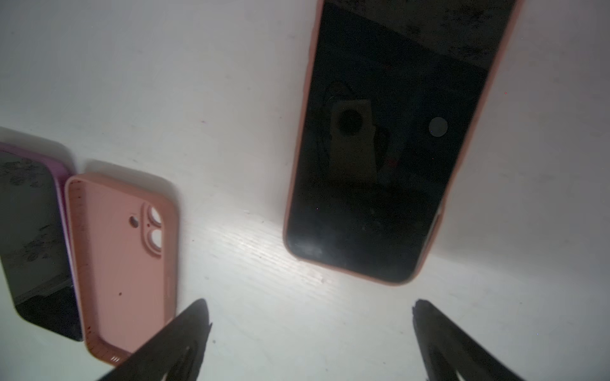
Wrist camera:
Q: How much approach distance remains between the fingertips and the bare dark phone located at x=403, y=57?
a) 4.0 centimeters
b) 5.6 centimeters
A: a)
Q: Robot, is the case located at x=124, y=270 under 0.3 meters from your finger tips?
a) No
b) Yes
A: b)
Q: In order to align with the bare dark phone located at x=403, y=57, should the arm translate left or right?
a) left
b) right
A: b)
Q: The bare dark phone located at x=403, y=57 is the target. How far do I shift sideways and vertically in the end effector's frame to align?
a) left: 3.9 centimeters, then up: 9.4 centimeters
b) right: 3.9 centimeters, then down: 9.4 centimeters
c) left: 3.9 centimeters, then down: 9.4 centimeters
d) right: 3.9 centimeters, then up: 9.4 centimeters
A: d)
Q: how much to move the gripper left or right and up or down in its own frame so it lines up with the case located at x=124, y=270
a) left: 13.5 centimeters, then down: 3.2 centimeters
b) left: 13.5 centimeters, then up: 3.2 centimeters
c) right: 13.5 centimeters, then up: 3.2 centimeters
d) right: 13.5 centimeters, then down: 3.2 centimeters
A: a)
